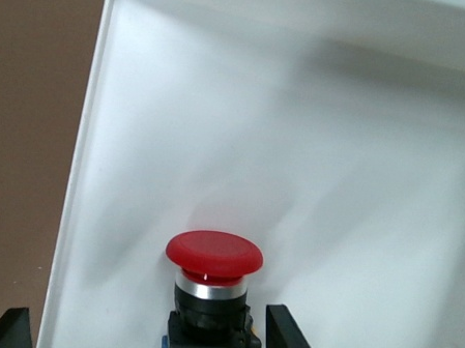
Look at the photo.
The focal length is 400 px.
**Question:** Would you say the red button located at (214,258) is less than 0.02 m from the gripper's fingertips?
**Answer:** no

